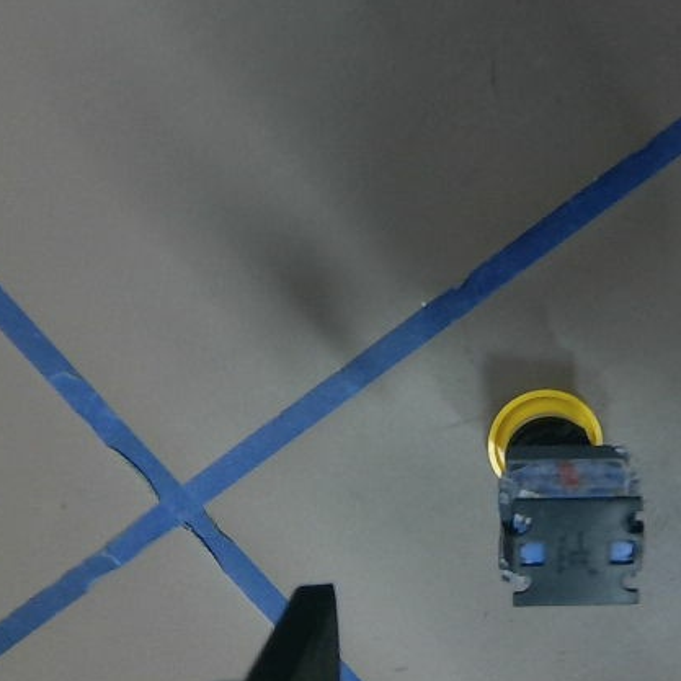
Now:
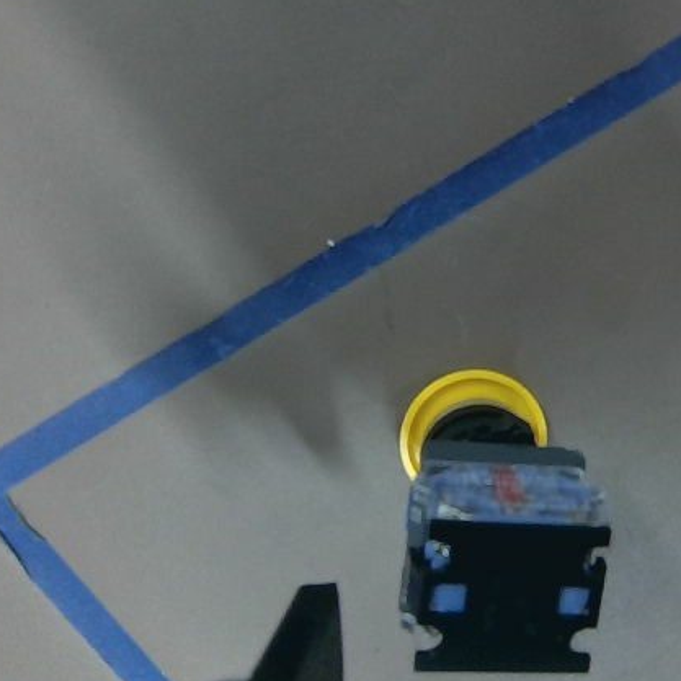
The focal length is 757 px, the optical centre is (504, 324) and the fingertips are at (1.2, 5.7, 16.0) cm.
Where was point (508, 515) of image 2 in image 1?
[569, 494]
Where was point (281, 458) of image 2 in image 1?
[400, 468]
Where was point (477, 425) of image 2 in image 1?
[545, 432]
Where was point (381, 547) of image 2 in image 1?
[481, 530]
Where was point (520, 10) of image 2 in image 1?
[549, 118]
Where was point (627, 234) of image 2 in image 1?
[651, 275]
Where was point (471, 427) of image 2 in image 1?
[540, 434]
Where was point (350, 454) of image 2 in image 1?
[451, 462]
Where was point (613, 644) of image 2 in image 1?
[674, 601]
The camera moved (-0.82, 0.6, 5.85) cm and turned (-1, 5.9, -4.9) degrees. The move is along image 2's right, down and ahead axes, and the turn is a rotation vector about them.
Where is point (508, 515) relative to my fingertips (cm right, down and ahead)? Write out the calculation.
Same point in image 1: (569, 494)
Lens distortion: small
With the camera's turn undone = (569, 494) rotated by (1, -5.9, 4.9) degrees = (477, 481)
Disparity in y = 481 - 515 = -34 px
Pixels from centre = 481 - 324 = 157 px
Depth = (focal length × move down - pixels from centre × move ahead) / disparity = (757 × 0.6 - 157 × 5.85) / (-34) = (454.2 - 918.45) / (-34) = -464.25 / (-34) = 13.7 cm
Right of the camera = (x - centre x) × depth / focal length = (508 - 504) × 13.7 / 757 = 0.1 cm
Down from the camera = (y - centre y) × depth / focal length = (515 - 324) × 13.7 / 757 = 3.5 cm
From the fingertips = (right, down, depth) - fingertips = (0.1, 3.5, 13.7) - (1.2, 5.7, 16.0) = (-1.1, -2.2, -2.3) cm
Would the fingertips close on that exact spot? no
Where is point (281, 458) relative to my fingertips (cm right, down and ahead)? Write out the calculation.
Same point in image 1: (400, 468)
Lens distortion: small
With the camera's turn undone = (400, 468) rotated by (1, -5.9, 4.9) degrees = (308, 444)
Disparity in x = 308 - 281 = 27 px
Pixels from centre = 308 - 504 = -196 px
Depth = (focal length × move right - pixels from centre × move ahead) / disparity = (757 × (-0.82) - (-196) × 5.85) / 27 = (-620.74 - (-1146.6)) / 27 = 525.86 / 27 = 19.5 cm
Right of the camera = (x - centre x) × depth / focal length = (281 - 504) × 19.5 / 757 = -5.7 cm
Down from the camera = (y - centre y) × depth / focal length = (458 - 324) × 19.5 / 757 = 3.5 cm
From the fingertips = (right, down, depth) - fingertips = (-5.7, 3.5, 19.5) - (1.2, 5.7, 16.0) = (-6.9, -2.2, 3.5) cm
Would the fingertips close on that exact spot? no
